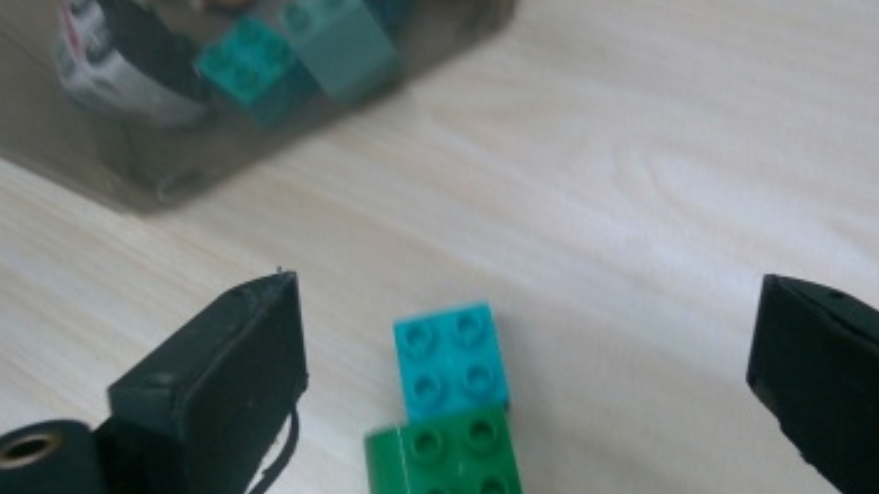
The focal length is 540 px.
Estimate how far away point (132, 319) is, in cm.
20.0
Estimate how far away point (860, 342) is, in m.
0.070
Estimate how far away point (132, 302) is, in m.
0.203
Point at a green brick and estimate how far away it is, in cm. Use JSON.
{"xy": [448, 475], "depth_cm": 15.3}
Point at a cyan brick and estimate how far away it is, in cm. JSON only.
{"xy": [450, 359], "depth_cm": 16.6}
